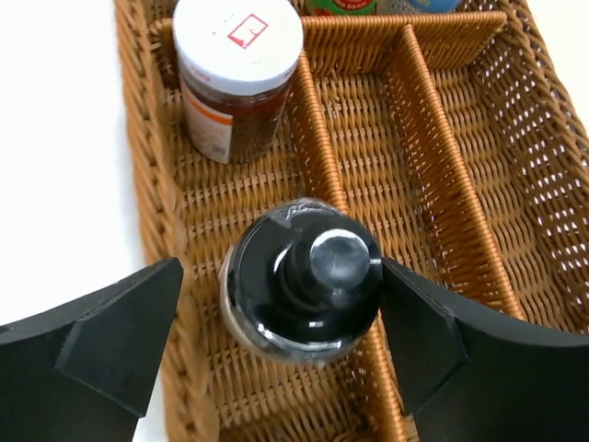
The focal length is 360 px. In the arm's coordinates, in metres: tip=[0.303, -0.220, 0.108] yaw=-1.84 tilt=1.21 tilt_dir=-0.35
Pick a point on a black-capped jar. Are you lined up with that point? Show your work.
Black-capped jar: pixel (304, 277)
Going straight down, the gripper lands at: (276, 266)
Offset right in the picture ≈ 0.000 m
Offset up in the picture ≈ -0.014 m
Picture right, in the arm's axes = (cos(yaw), sin(yaw)) = (cos(-1.84), sin(-1.84)) = (-0.266, -0.964)
Picture up, in the arm's axes = (-sin(yaw), cos(yaw)) = (0.964, -0.266)
Move = offset right · picture right + offset up · picture up = 0.000 · (-0.266, -0.964) + (-0.014) · (0.964, -0.266) = (-0.013, 0.004) m
Goal = tip + move = (0.303, -0.220) + (-0.013, 0.004) = (0.290, -0.216) m
Length of the move = √((-0.013)² + 0.004²) = 0.014 m
Lined up (within 0.02 m)? 0.014 < 0.02, so yes
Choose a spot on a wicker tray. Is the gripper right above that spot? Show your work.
Wicker tray: pixel (147, 138)
Going straight down, the gripper lands at: (276, 266)
Offset right in the picture ≈ -0.064 m
Offset up in the picture ≈ 0.075 m
Picture right, in the arm's axes = (cos(yaw), sin(yaw)) = (cos(-1.84), sin(-1.84)) = (-0.266, -0.964)
Picture up, in the arm's axes = (-sin(yaw), cos(yaw)) = (0.964, -0.266)
Move = offset right · picture right + offset up · picture up = -0.064 · (-0.266, -0.964) + 0.075 · (0.964, -0.266) = (0.089, 0.042) m
Goal = tip + move = (0.303, -0.220) + (0.089, 0.042) = (0.392, -0.178) m
Length of the move = √(0.089² + 0.042²) = 0.098 m
Lined up (within 0.02 m)? 0.098 ≥ 0.02, so no
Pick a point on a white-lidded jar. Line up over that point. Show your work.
White-lidded jar: pixel (237, 55)
Going straight down, the gripper lands at: (276, 266)
Offset right in the picture ≈ -0.021 m
Offset up in the picture ≈ 0.095 m
Picture right, in the arm's axes = (cos(yaw), sin(yaw)) = (cos(-1.84), sin(-1.84)) = (-0.266, -0.964)
Picture up, in the arm's axes = (-sin(yaw), cos(yaw)) = (0.964, -0.266)
Move = offset right · picture right + offset up · picture up = -0.021 · (-0.266, -0.964) + 0.095 · (0.964, -0.266) = (0.097, -0.005) m
Goal = tip + move = (0.303, -0.220) + (0.097, -0.005) = (0.400, -0.225) m
Length of the move = √(0.097² + (-0.005)²) = 0.097 m
Lined up before moving (within 0.02 m)? 0.097 ≥ 0.02, so no
